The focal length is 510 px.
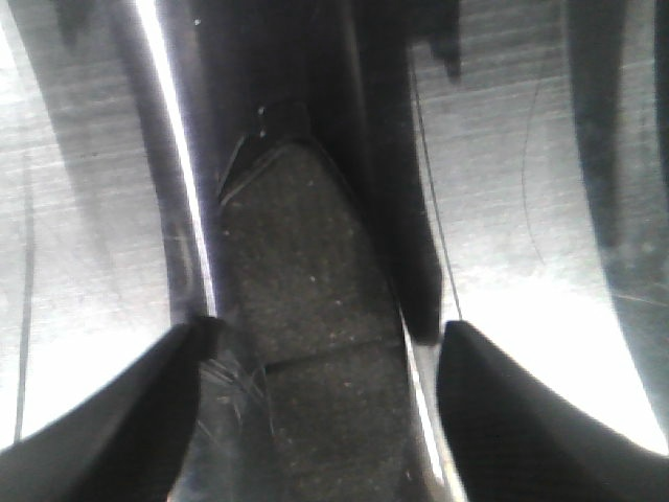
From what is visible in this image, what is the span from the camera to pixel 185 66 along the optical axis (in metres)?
0.12

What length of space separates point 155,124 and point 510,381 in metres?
0.09

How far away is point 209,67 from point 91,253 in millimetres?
55

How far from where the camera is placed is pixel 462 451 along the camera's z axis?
10.4 cm

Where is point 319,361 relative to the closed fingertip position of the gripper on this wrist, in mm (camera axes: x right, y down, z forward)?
(-1, 2, 4)

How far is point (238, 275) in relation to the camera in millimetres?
121

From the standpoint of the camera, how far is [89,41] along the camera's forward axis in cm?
11.5

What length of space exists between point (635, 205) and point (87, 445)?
13.4 cm

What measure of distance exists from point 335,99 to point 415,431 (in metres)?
0.09

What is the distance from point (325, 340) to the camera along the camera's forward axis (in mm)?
123

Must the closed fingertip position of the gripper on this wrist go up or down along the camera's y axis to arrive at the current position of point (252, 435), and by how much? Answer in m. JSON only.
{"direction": "down", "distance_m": 0.026}

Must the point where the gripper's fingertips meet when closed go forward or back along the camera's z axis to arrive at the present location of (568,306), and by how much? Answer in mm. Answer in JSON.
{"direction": "forward", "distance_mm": 22}

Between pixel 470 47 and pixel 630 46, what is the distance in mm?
39

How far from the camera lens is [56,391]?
13.9 cm

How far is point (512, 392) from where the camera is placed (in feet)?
0.28

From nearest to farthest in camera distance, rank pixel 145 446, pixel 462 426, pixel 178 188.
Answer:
pixel 145 446 → pixel 462 426 → pixel 178 188

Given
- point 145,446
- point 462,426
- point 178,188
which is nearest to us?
point 145,446

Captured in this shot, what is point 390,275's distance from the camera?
0.13 m

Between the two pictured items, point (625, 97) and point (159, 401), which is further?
point (625, 97)

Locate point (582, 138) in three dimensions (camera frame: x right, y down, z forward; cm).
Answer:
(6.3, -2.2, 12.7)

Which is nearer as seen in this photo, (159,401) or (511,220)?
(159,401)

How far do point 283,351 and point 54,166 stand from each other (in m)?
0.07

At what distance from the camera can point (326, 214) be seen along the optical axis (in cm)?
11.6

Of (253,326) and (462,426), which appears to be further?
(253,326)

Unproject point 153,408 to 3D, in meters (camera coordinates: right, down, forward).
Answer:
(-0.028, 0.030, 0.086)

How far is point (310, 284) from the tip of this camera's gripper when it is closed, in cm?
1.7

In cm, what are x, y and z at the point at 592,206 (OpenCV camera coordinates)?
(6.9, -0.5, 13.3)
